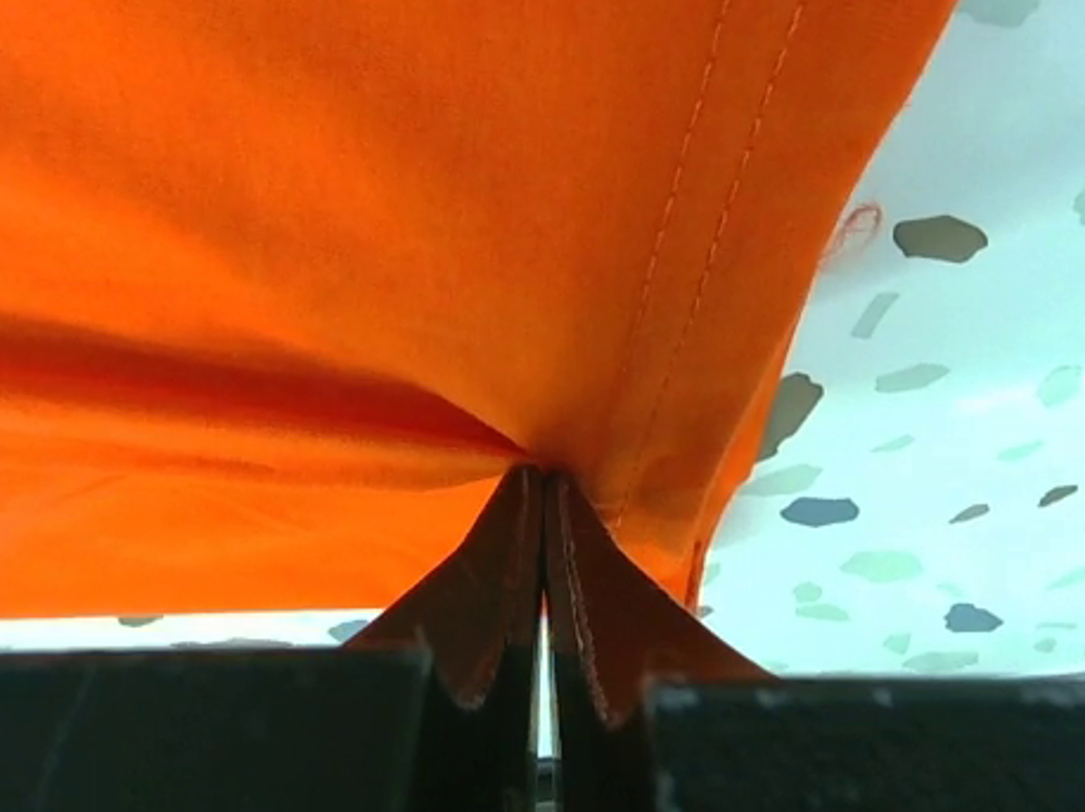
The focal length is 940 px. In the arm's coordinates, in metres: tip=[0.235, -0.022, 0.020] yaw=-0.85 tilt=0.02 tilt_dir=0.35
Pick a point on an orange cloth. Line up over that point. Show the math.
Orange cloth: at (273, 166)
Going straight down, the gripper lands at: (543, 455)
Error right in the picture ≈ -0.031 m
Error up in the picture ≈ 0.057 m
Picture right, in the arm's axes = (cos(yaw), sin(yaw)) = (cos(-0.85), sin(-0.85)) = (0.660, -0.751)
Picture up, in the arm's axes = (-sin(yaw), cos(yaw)) = (0.751, 0.660)
Move = error right * picture right + error up * picture up = -0.031 * (0.660, -0.751) + 0.057 * (0.751, 0.660) = (0.022, 0.061) m
Goal = tip + move = (0.235, -0.022) + (0.022, 0.061) = (0.257, 0.039) m
Length of the move = sqrt(0.022^2 + 0.061^2) = 0.065 m
Lined up before the move (within 0.02 m)? 0.065 >= 0.02, so no
